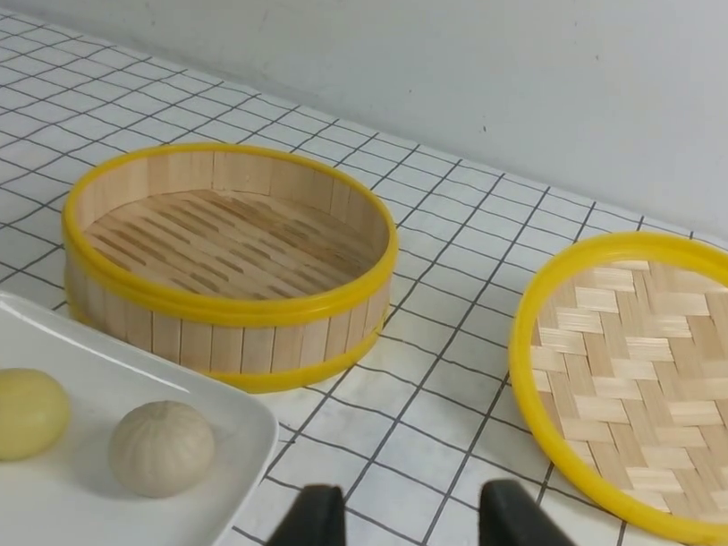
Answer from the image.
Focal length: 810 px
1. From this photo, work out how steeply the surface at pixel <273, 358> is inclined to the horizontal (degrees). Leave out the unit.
89
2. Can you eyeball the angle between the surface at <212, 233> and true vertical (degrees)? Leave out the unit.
89
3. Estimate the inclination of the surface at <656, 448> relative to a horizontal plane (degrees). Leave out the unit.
13
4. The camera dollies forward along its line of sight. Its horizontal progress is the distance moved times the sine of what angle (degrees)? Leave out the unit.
58
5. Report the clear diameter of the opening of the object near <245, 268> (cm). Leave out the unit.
20.4
